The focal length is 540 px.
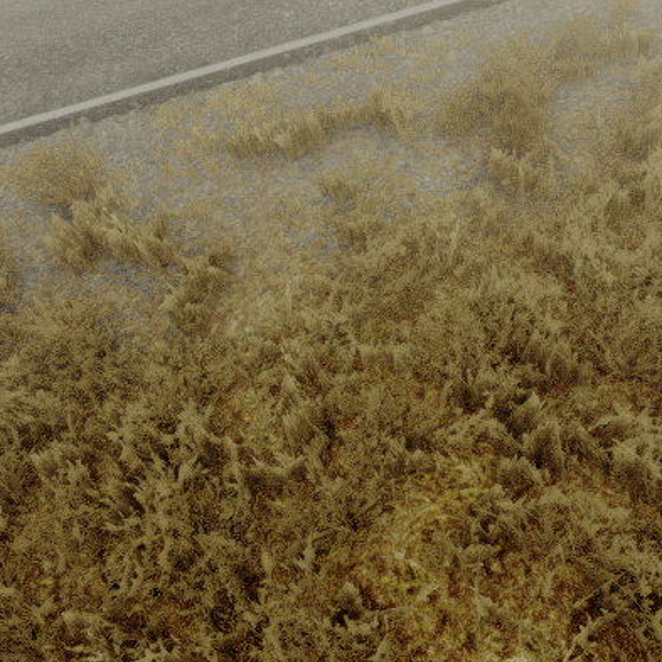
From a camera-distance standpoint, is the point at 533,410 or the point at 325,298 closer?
the point at 533,410

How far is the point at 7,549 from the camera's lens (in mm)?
3590

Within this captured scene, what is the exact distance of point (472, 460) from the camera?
3382 millimetres

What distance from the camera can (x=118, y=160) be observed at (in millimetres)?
5813

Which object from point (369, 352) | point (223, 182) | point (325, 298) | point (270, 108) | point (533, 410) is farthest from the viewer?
point (270, 108)

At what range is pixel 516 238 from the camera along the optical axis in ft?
14.3

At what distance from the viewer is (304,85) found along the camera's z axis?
20.3 feet

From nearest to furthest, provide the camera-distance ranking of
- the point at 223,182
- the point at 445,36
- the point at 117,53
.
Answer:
1. the point at 223,182
2. the point at 445,36
3. the point at 117,53

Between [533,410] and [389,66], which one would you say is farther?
[389,66]

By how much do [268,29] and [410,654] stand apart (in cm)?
711

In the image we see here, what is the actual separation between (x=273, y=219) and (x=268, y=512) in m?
2.48

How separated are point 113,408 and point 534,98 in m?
4.14

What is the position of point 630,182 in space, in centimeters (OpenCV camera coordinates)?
(244, -121, 417)

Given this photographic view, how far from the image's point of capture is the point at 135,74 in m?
6.72

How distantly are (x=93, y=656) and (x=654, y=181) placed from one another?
4.74m

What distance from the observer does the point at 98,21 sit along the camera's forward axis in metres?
7.97

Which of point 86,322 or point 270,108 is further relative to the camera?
point 270,108

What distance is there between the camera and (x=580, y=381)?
3454mm

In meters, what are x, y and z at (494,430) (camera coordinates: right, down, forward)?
(0.94, 0.55, 3.18)

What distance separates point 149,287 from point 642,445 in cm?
370

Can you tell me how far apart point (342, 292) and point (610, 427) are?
205 centimetres

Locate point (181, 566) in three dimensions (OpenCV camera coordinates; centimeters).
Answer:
(-85, 132, 334)

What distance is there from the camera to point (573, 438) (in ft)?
10.6
